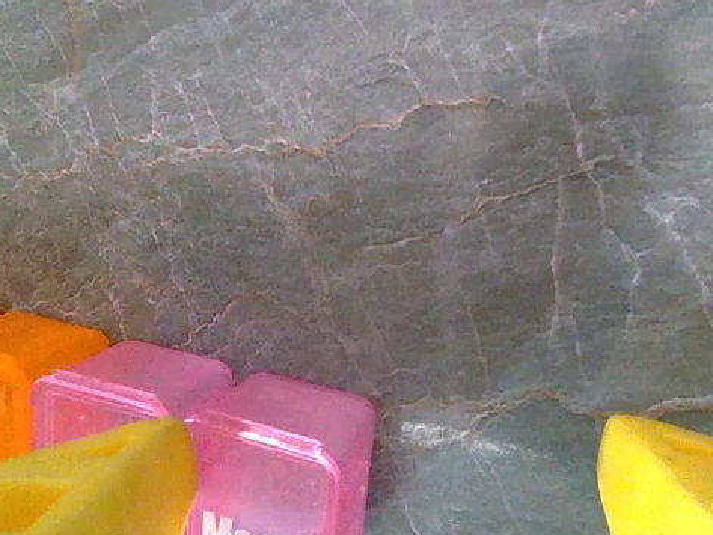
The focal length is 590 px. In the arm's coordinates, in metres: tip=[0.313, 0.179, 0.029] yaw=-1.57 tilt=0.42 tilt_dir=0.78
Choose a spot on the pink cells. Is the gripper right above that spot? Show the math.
Pink cells: pixel (273, 476)
Going straight down, the gripper lands at: (417, 407)
Offset right in the picture ≈ -0.017 m
Offset up in the picture ≈ -0.003 m
Picture right, in the arm's axes = (cos(yaw), sin(yaw)) = (cos(-1.57), sin(-1.57)) = (0.001, -1.000)
Picture up, in the arm's axes = (-sin(yaw), cos(yaw)) = (1.000, 0.001)
Move = offset right × picture right + offset up × picture up = -0.017 × (0.001, -1.000) + (-0.003) × (1.000, 0.001) = (-0.003, 0.017) m
Goal = tip + move = (0.313, 0.179) + (-0.003, 0.017) = (0.310, 0.196) m
Distance to move = √((-0.003)² + 0.017²) = 0.017 m
Lined up (within 0.02 m)? 0.017 < 0.02, so yes
